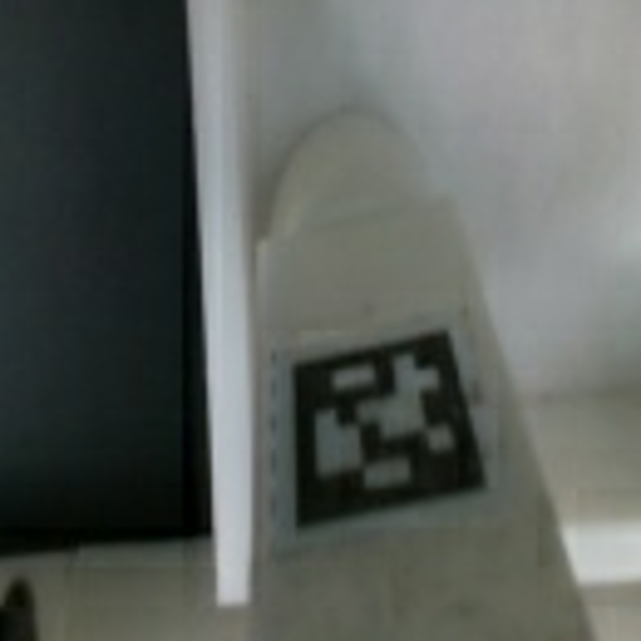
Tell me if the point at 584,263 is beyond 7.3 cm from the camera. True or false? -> True.
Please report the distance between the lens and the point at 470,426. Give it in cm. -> Roughly 9.0 cm.
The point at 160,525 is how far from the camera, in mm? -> Roughly 163 mm.
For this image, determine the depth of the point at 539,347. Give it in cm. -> Roughly 15.6 cm.
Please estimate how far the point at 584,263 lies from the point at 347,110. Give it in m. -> Roughly 0.050 m.
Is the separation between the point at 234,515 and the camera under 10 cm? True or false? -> False.
